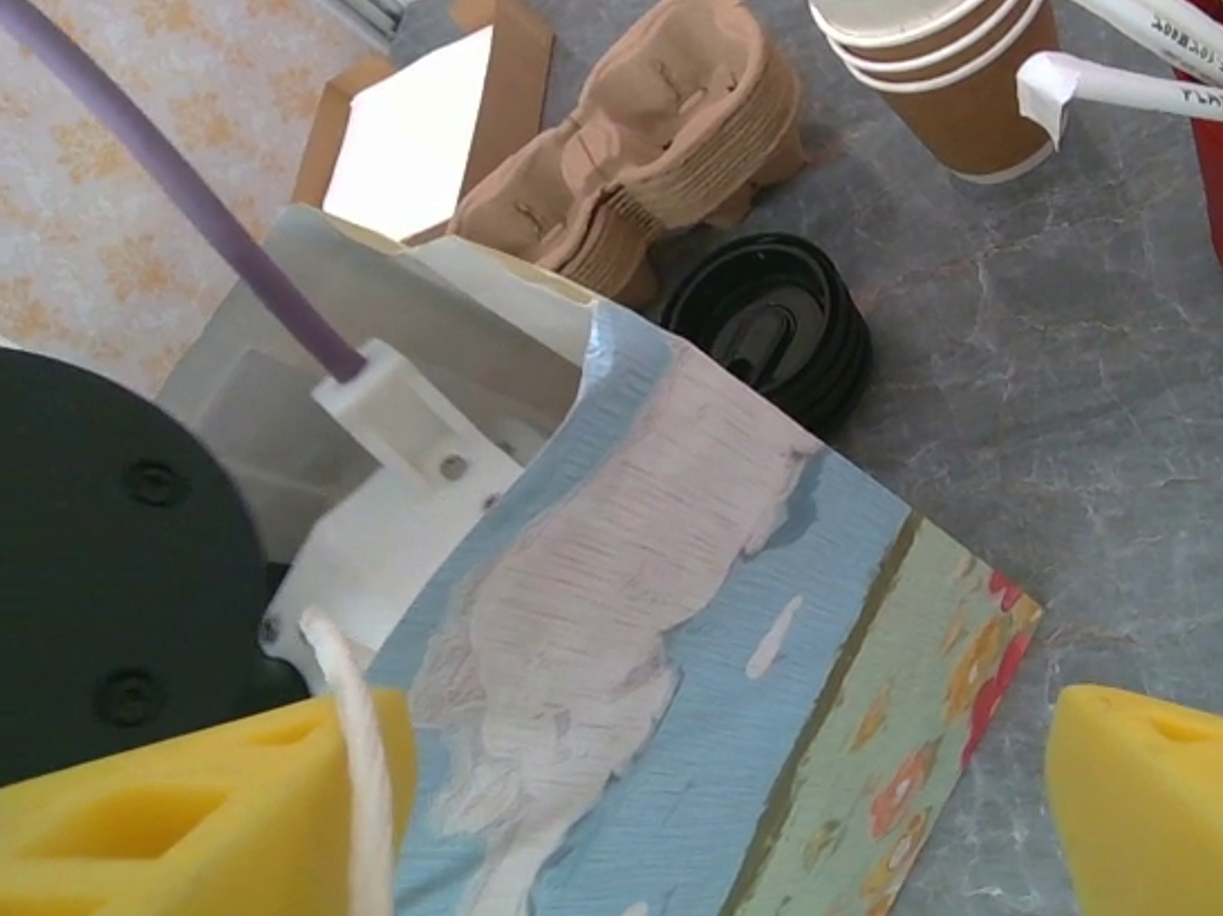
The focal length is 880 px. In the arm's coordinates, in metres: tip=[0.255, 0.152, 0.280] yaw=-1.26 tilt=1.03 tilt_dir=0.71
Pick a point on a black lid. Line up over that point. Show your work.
Black lid: pixel (769, 307)
Where the gripper would land: (1156, 786)
Offset right in the picture ≈ -0.120 m
Offset up in the picture ≈ 0.206 m
Picture right, in the arm's axes = (cos(yaw), sin(yaw)) = (cos(-1.26), sin(-1.26)) = (0.306, -0.952)
Picture up, in the arm's axes = (-sin(yaw), cos(yaw)) = (0.952, 0.306)
Move = offset right × picture right + offset up × picture up = -0.120 × (0.306, -0.952) + 0.206 × (0.952, 0.306) = (0.159, 0.177) m
Target = tip + move = (0.255, 0.152) + (0.159, 0.177) = (0.414, 0.329) m
Distance to move = √(0.159² + 0.177²) = 0.238 m
Lined up before the move (within 0.02 m)? 0.238 ≥ 0.02, so no
